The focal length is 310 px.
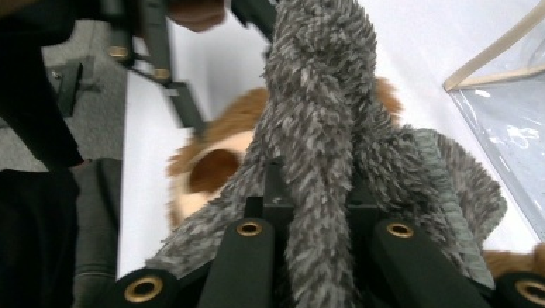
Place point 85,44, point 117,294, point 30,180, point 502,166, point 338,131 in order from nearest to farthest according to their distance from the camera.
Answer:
1. point 117,294
2. point 338,131
3. point 502,166
4. point 30,180
5. point 85,44

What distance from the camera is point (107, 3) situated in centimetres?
14.5

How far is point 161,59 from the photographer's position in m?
0.15

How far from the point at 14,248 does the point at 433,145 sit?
34.1 centimetres

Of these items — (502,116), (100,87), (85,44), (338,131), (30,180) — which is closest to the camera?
(338,131)

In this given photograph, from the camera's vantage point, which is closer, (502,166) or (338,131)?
(338,131)

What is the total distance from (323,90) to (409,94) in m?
0.24

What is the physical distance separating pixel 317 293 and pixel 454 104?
0.926 ft

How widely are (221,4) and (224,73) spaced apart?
4.45 inches

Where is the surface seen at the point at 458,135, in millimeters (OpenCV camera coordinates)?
(162, -16, 264)

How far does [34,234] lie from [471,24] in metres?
0.51

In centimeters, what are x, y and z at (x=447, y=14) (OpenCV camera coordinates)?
(20.4, -16.3, 35.6)

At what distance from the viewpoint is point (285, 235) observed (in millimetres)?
77

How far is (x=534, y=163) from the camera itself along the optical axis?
0.25 m

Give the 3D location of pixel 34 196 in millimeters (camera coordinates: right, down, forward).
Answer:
(-261, 47, 334)

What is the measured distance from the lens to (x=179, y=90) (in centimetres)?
15.7

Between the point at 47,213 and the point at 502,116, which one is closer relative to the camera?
the point at 502,116

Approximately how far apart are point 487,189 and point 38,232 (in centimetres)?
36.7

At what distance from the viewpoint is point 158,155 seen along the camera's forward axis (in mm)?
262

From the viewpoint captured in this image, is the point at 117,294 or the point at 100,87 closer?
the point at 117,294

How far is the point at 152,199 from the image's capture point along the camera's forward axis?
0.789 ft

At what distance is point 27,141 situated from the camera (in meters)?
0.45

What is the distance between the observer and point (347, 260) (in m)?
0.07
